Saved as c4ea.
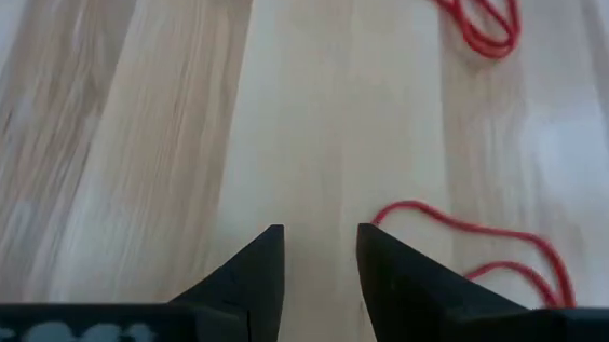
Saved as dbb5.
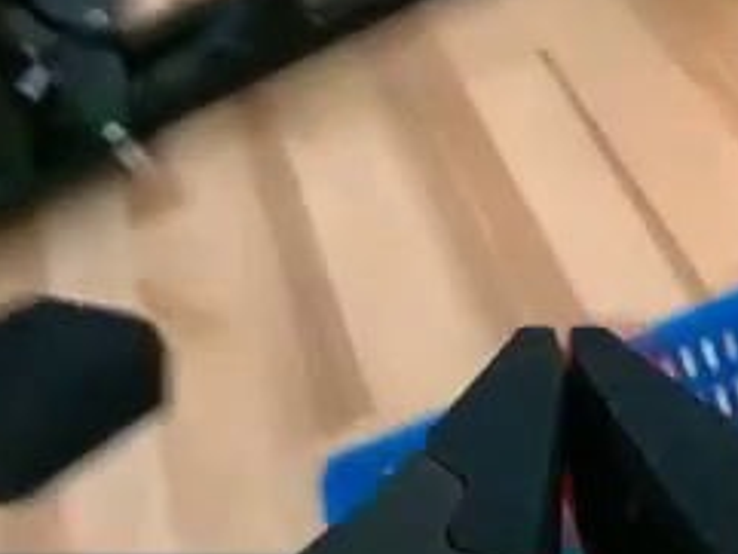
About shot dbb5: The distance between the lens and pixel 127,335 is 25.1 cm.
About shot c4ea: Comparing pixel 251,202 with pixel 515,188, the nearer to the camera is pixel 251,202.
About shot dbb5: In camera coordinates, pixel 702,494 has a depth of 6.8 cm.
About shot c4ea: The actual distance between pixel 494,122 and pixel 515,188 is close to 3.2 cm.
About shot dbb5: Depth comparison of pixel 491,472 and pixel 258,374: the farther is pixel 258,374.
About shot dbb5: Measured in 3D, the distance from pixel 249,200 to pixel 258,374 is 10.0 cm.
